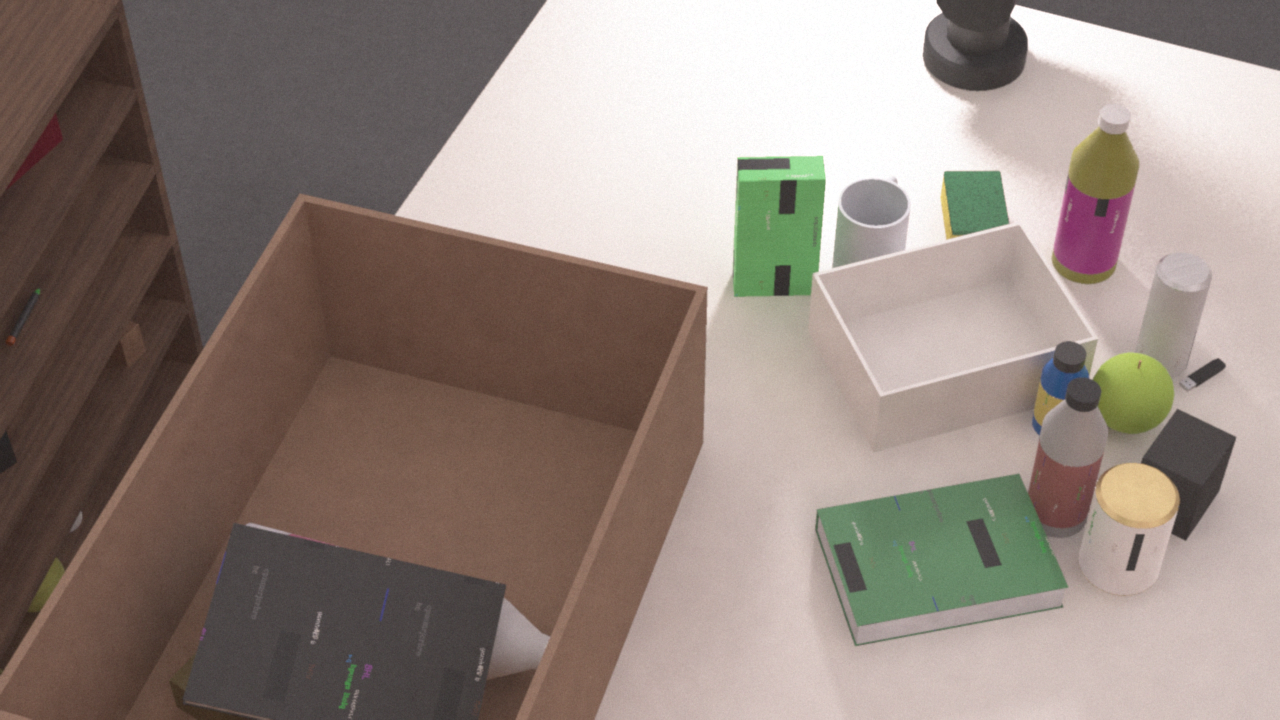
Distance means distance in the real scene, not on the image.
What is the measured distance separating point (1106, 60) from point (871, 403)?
0.655 metres

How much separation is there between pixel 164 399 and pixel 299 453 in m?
1.017

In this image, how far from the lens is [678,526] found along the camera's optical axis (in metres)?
2.012

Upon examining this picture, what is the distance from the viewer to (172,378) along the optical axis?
3.053 meters

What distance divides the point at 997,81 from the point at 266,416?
931 mm

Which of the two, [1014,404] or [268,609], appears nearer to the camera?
[268,609]

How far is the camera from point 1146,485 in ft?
6.242

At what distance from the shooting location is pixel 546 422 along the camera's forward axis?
6.872ft

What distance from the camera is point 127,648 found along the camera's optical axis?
72.39 inches

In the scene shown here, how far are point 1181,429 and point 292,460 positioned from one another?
0.845 m

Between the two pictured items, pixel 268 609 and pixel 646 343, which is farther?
pixel 646 343

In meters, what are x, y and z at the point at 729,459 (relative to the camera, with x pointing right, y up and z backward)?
(0.087, -0.097, -2.066)

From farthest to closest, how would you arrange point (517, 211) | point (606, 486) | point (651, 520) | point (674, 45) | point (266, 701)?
point (674, 45) → point (517, 211) → point (606, 486) → point (651, 520) → point (266, 701)

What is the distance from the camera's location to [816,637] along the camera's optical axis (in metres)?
1.927

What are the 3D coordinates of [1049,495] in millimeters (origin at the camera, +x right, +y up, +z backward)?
(377, -125, -1962)

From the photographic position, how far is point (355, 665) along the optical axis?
1782 mm

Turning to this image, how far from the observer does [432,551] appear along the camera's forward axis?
1.990 meters
